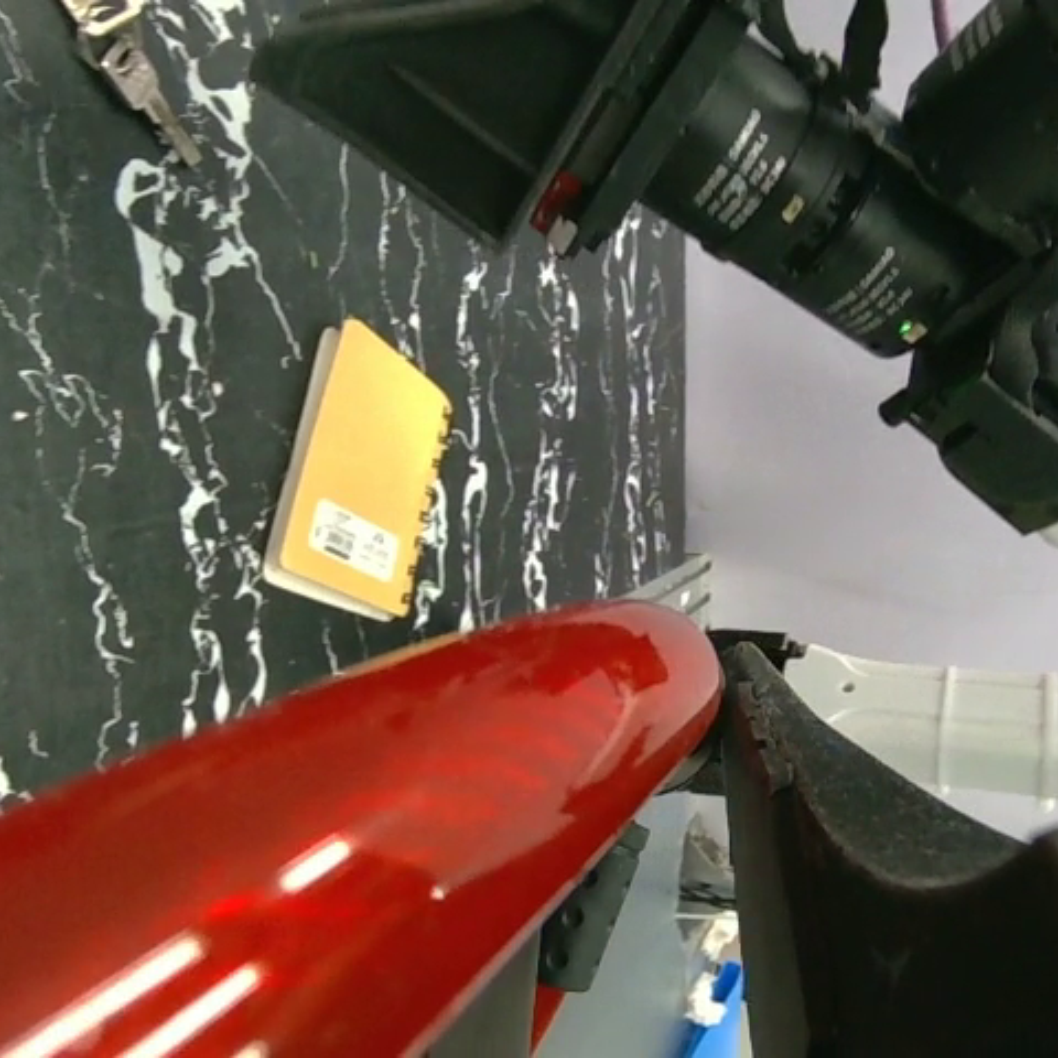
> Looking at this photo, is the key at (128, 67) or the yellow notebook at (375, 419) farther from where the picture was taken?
yellow notebook
